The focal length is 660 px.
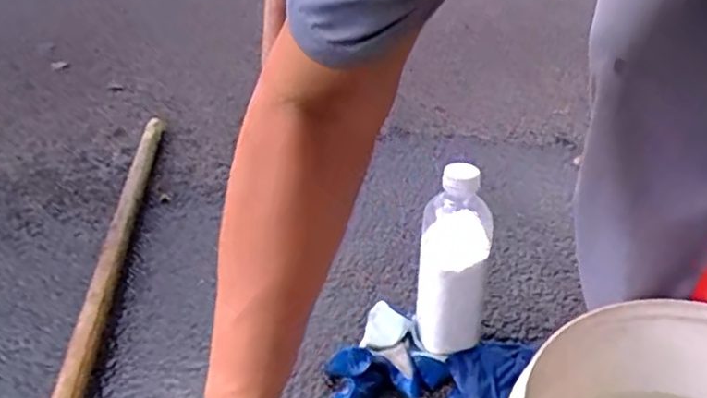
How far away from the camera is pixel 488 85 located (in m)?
1.449

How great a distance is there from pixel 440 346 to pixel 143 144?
2.316ft

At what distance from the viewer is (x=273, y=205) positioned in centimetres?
39.8

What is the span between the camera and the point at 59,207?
1.085m

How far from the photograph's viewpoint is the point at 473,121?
1308 mm

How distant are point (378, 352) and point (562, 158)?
0.588m

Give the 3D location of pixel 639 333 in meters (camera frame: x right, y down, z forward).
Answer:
(0.233, 0.110, 0.525)

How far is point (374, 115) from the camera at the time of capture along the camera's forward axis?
0.415 metres

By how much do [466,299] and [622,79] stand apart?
0.364 metres

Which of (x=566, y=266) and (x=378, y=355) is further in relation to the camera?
(x=566, y=266)

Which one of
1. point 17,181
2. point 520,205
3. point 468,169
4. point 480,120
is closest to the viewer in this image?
point 468,169

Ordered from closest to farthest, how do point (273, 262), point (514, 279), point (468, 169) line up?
point (273, 262), point (468, 169), point (514, 279)

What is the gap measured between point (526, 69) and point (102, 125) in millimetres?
923

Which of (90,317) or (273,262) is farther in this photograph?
(90,317)

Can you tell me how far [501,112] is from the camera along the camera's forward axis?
133.1 centimetres

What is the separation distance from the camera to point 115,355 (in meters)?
0.821

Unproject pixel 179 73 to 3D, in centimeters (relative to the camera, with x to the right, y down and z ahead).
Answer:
(-38.3, -27.8, 150.4)

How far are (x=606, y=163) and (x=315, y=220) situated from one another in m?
0.231

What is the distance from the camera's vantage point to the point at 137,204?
1062mm

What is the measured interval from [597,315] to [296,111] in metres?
0.282

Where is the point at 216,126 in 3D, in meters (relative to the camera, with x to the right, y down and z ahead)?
(-0.266, -0.142, 1.321)

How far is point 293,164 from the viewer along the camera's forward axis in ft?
1.297

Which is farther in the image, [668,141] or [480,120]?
[480,120]
